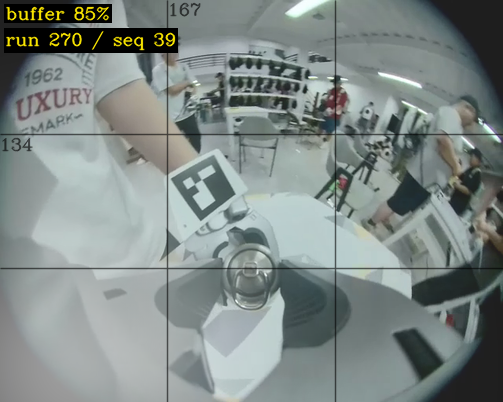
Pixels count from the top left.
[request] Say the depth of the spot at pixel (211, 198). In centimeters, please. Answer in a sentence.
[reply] Its depth is about 12.4 centimeters.
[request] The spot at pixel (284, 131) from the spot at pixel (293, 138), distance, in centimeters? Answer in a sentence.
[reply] The distance is about 42.3 centimeters.
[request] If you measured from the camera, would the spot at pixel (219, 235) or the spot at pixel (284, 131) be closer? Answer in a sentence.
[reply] It's the spot at pixel (219, 235).
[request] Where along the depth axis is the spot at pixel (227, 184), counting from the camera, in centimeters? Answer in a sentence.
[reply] It's roughly 13.4 centimeters from the lens.
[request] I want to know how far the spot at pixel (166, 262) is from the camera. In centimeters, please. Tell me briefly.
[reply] About 21.0 centimeters.
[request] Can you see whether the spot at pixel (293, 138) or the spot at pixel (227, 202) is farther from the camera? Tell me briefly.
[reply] Probably the spot at pixel (293, 138).
